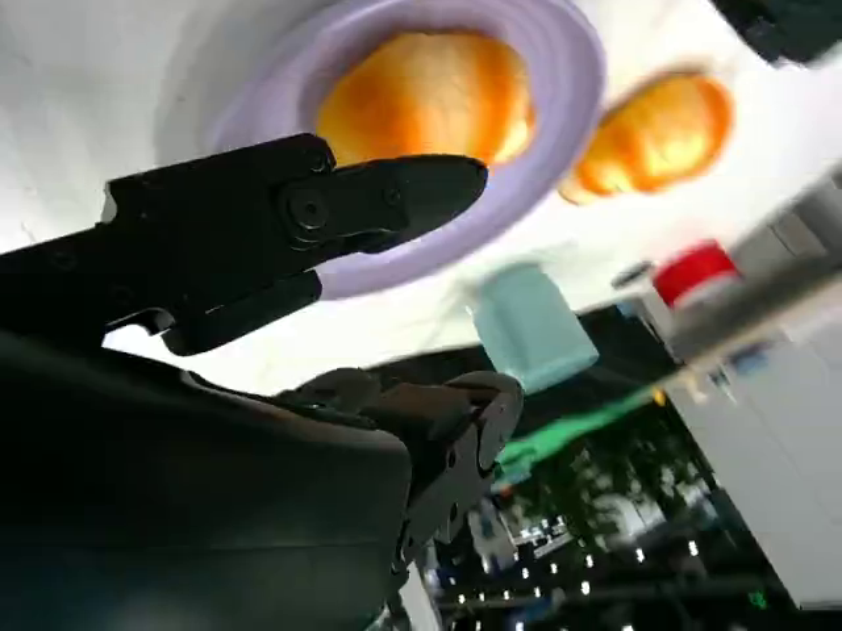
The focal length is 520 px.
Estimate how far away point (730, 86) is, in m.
0.33
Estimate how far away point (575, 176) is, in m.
0.31
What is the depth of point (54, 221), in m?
0.21
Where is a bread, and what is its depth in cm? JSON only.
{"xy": [428, 92], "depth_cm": 18.5}
